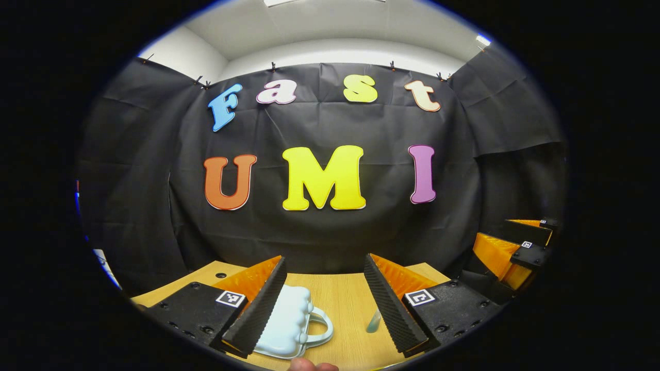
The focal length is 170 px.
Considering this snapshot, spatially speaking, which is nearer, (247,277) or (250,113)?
(247,277)

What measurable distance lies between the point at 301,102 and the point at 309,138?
23.3 centimetres

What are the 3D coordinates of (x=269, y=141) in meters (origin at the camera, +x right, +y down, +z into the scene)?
(-0.261, -0.237, 0.681)

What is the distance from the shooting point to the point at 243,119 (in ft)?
2.253

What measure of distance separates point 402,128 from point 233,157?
82.4cm

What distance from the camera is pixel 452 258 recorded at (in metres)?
0.591

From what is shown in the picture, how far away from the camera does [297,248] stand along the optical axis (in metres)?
0.657

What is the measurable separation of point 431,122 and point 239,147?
0.987 meters

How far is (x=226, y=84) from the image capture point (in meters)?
0.694

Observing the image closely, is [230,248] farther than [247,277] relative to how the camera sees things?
Yes

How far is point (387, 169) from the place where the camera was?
673 millimetres

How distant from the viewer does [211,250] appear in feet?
2.141

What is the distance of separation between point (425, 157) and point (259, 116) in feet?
2.735

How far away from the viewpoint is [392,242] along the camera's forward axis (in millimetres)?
661

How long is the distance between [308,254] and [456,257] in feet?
2.458

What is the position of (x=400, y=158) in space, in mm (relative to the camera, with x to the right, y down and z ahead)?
(325, -153, 677)

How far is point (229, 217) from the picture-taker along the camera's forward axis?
0.661 m

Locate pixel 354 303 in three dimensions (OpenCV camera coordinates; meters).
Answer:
(0.087, 0.434, 0.416)

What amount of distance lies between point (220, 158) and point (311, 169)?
0.469 m

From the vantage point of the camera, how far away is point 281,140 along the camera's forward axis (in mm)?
679
